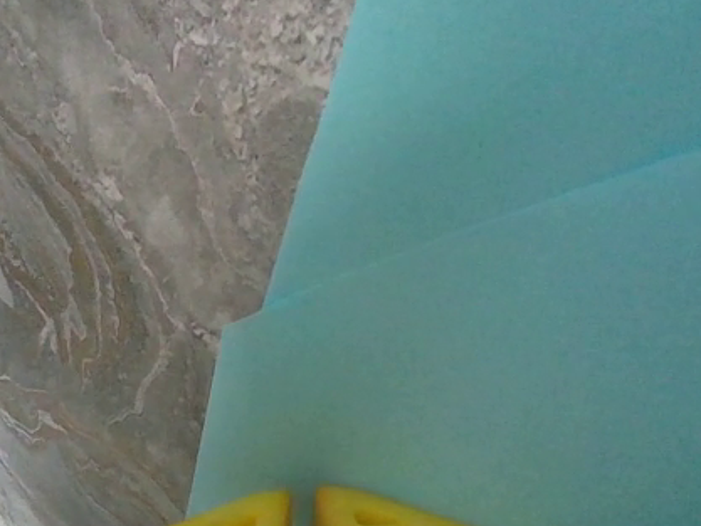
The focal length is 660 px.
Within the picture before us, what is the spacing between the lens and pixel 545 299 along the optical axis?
65 mm

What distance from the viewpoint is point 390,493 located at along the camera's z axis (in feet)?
0.266

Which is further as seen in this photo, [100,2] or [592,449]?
[100,2]

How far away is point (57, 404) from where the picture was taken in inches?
5.35

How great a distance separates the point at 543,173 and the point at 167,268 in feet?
0.203

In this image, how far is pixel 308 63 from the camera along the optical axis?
76mm

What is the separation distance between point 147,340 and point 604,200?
78mm

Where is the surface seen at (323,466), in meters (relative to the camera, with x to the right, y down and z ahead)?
(-0.004, 0.027, 0.088)

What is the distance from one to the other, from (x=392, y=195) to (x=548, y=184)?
0.68 inches

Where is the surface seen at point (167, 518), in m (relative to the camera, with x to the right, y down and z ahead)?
(-0.034, 0.048, 0.120)

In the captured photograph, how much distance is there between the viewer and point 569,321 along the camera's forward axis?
64 mm

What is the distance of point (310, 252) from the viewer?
8.2 cm

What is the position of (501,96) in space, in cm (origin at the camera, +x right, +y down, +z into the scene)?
(1.4, -1.6, 6.3)

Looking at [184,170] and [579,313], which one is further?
[184,170]

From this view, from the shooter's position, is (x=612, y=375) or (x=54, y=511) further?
(x=54, y=511)

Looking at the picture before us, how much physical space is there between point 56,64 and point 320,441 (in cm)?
7.5

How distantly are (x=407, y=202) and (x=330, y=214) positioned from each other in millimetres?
11

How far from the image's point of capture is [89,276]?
116mm

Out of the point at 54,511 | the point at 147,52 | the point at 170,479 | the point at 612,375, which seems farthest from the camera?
the point at 54,511

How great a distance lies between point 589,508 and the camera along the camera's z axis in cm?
6.6

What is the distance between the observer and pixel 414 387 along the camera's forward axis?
7.6 cm

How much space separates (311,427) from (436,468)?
0.019 m

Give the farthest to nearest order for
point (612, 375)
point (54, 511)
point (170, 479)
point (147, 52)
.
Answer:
point (54, 511), point (170, 479), point (147, 52), point (612, 375)
